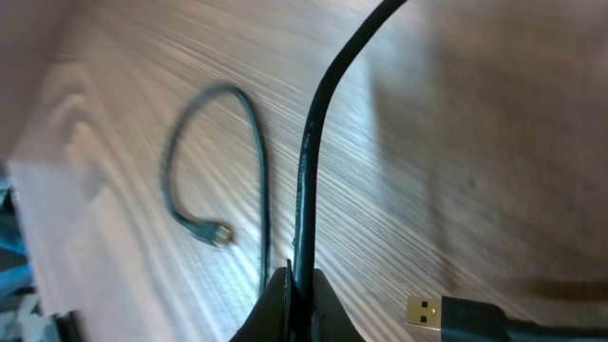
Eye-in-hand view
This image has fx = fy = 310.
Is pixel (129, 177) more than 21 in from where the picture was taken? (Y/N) N.
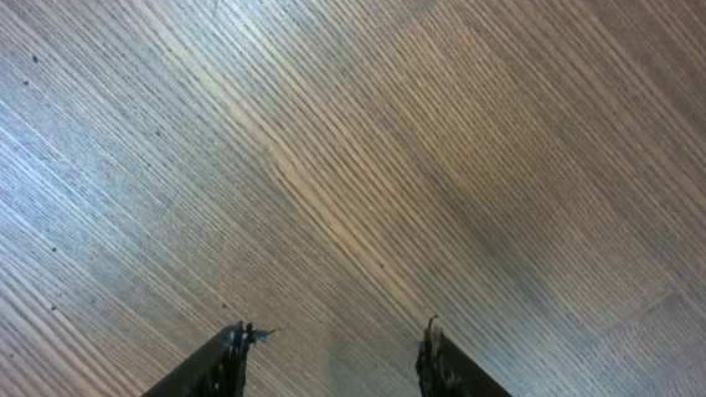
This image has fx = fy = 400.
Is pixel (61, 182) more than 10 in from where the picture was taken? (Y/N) N.
